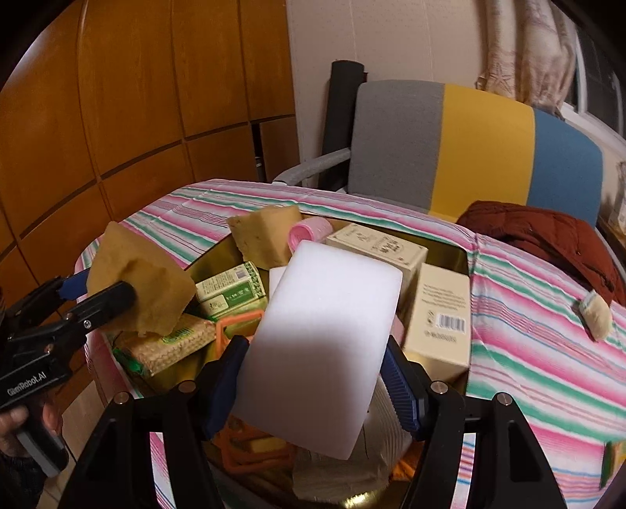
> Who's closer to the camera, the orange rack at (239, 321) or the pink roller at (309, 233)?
The orange rack, I think.
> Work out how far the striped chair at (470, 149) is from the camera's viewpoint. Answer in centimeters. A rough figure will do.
65 centimeters.
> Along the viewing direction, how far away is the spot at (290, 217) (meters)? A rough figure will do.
Around 0.28 meters.
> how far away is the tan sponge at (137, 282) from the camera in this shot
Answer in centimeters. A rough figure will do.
That's 12 centimeters.
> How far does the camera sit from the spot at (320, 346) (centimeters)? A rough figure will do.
Roughly 10 centimeters from the viewpoint.
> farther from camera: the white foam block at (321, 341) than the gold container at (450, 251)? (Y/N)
N
